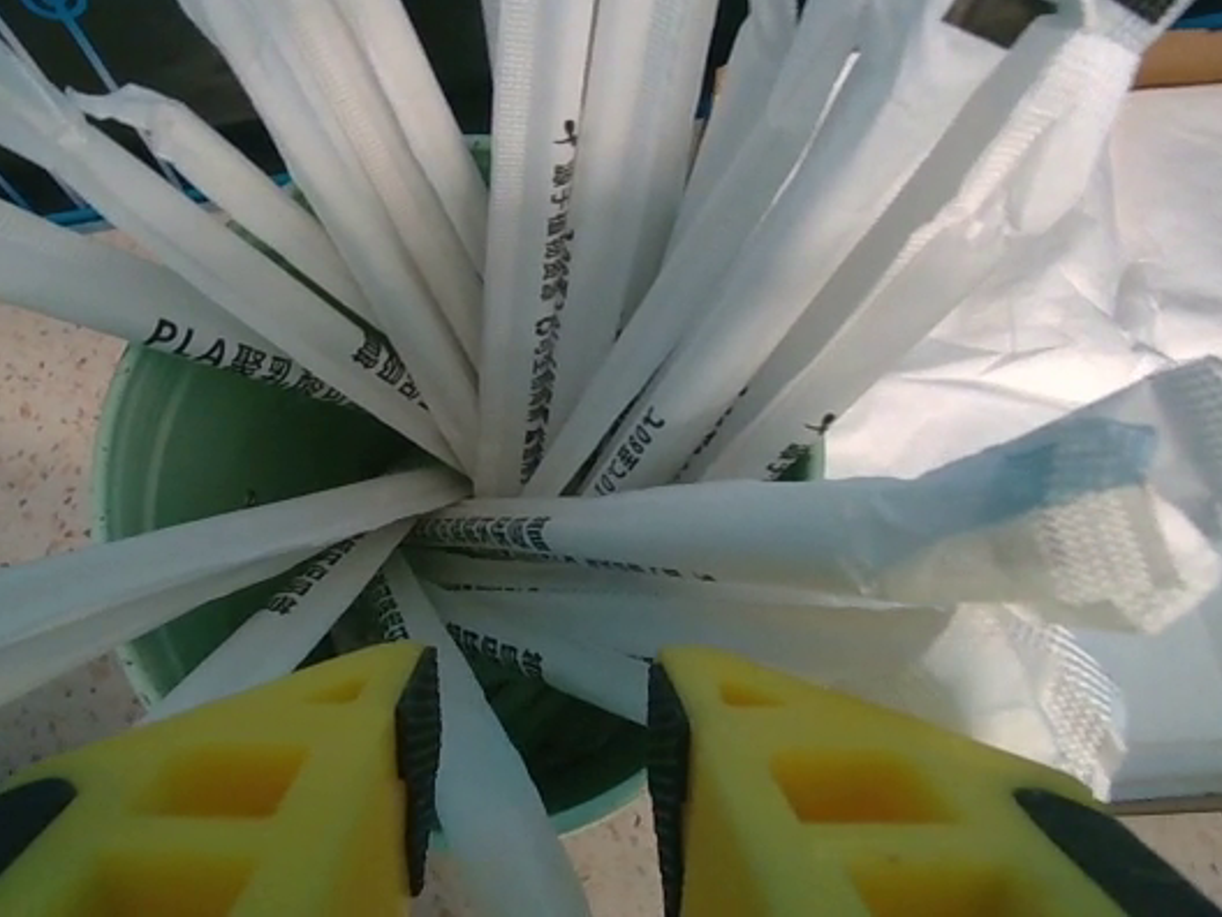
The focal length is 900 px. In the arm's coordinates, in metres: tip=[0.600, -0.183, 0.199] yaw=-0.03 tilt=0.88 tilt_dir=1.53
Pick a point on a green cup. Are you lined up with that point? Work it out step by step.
Green cup: at (216, 457)
Going straight down, the gripper lands at: (537, 706)
Offset right in the image ≈ -0.056 m
Offset up in the image ≈ 0.042 m
Image right, in the arm's axes = (cos(yaw), sin(yaw)) = (cos(-0.03), sin(-0.03)) = (1.000, -0.030)
Image up, in the arm's axes = (-sin(yaw), cos(yaw)) = (0.030, 1.000)
Move = offset right · image right + offset up · image up = -0.056 · (1.000, -0.030) + 0.042 · (0.030, 1.000) = (-0.055, 0.044) m
New position = tip + move = (0.600, -0.183) + (-0.055, 0.044) = (0.545, -0.139) m
Length of the move = √((-0.055)² + 0.044²) = 0.070 m
Lined up (within 0.02 m)? 0.070 ≥ 0.02, so no
